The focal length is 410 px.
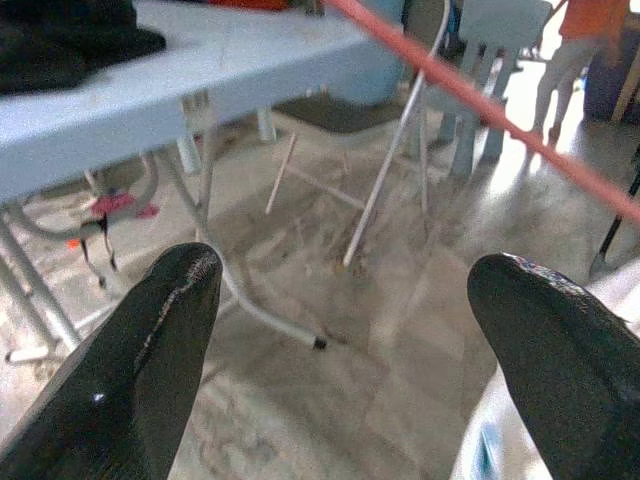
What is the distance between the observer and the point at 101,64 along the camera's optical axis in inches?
17.44

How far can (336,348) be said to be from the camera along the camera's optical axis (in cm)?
101.2

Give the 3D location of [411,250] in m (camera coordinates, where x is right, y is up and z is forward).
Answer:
(0.284, -0.034, 1.286)

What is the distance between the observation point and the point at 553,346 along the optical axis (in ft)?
0.23

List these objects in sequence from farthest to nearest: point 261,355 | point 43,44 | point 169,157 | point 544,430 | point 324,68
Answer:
1. point 261,355
2. point 169,157
3. point 324,68
4. point 43,44
5. point 544,430

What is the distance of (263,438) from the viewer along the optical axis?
2.808 feet

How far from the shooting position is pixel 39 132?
307mm

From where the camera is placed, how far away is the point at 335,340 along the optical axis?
1.03 metres

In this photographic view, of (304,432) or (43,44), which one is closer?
(43,44)

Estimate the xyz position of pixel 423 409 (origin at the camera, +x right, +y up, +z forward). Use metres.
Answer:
(0.224, -0.374, 0.892)

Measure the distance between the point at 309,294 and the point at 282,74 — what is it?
77.6cm

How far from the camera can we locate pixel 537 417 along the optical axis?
77 mm

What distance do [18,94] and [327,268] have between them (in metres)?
0.94

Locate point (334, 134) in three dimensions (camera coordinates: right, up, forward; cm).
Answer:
(3.3, 27.1, 104.8)

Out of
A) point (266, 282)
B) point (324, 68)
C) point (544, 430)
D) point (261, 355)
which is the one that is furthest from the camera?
point (266, 282)

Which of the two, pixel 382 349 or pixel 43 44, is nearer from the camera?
pixel 43 44

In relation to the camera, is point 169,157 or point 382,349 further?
point 382,349

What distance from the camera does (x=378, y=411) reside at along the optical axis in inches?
35.15

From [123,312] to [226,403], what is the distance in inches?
36.89

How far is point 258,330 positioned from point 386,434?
0.41m

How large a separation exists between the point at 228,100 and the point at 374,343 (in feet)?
2.51

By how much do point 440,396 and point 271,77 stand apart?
776 millimetres

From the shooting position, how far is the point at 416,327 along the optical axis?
3.452 feet
